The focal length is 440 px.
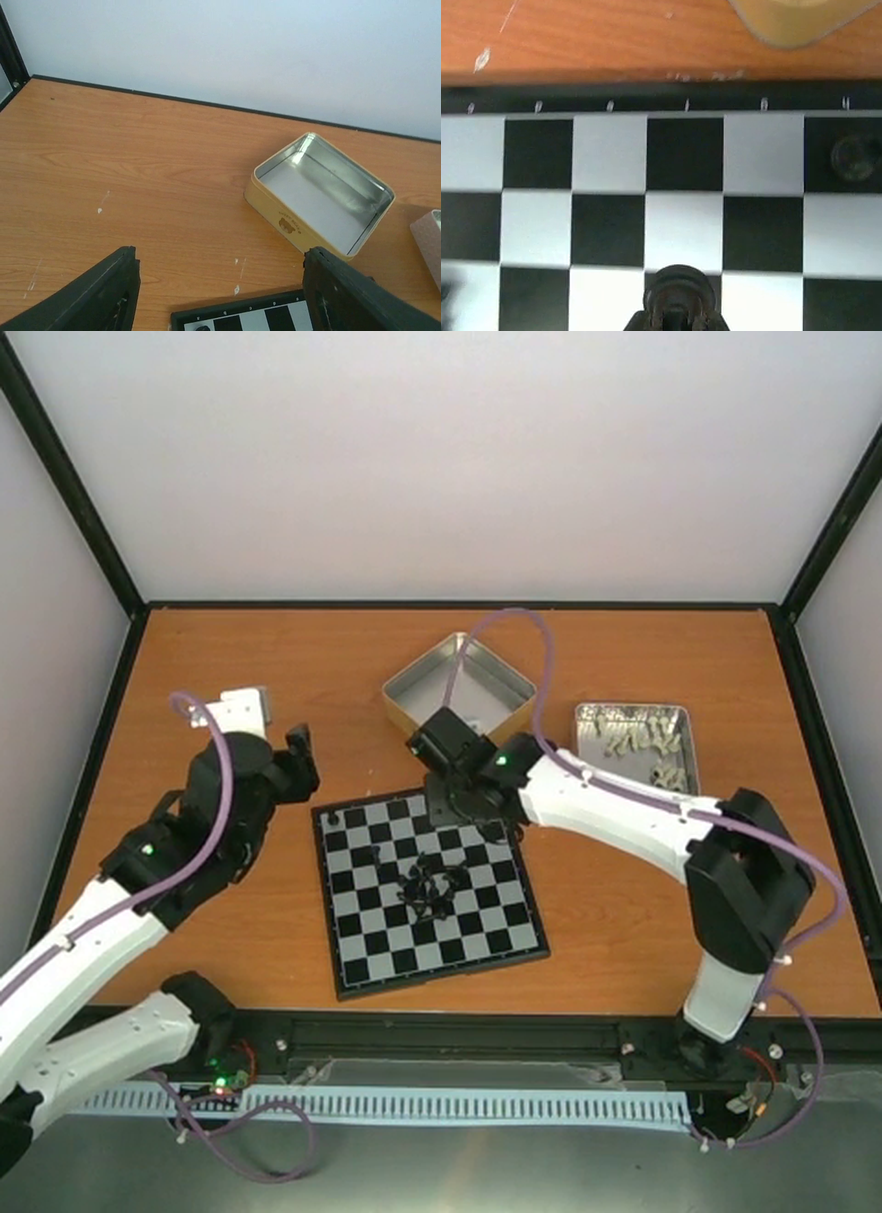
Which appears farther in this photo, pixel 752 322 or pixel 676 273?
pixel 752 322

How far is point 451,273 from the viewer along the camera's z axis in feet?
0.632

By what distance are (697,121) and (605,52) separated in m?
0.059

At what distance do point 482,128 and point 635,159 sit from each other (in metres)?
0.070

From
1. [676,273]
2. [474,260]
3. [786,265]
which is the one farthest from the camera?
[474,260]

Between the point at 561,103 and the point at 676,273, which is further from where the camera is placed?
the point at 561,103

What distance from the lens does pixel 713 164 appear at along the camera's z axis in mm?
178

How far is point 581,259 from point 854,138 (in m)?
0.120

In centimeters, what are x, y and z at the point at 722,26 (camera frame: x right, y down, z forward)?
(2.8, -6.2, 19.9)

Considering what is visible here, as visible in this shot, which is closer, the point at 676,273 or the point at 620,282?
the point at 676,273

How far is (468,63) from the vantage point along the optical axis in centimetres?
21.7

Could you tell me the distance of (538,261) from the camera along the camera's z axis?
18.7 centimetres

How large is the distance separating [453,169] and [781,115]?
5.60 inches

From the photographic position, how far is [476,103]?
197 mm

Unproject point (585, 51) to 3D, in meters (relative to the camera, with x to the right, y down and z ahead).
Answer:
(-0.035, -0.053, 0.208)

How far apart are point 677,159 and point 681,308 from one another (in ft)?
0.312

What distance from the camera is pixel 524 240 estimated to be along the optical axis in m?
0.188

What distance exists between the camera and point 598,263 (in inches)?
7.19

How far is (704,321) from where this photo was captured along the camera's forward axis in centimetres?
8.0

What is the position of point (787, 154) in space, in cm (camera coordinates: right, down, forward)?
(5.0, -0.4, 17.4)

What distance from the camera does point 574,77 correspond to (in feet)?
0.684

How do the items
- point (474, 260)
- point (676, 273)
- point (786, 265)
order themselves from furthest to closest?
point (474, 260), point (786, 265), point (676, 273)
